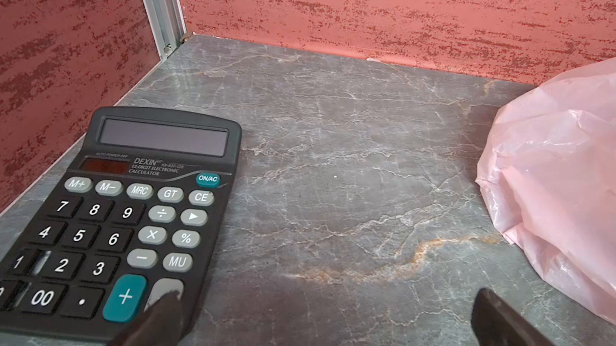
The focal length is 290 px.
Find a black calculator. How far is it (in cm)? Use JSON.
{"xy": [116, 241], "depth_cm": 18.3}
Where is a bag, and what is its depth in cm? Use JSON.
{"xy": [613, 165], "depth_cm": 19.2}
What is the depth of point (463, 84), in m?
0.393
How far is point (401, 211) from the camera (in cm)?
24.4
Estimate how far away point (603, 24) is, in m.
0.379
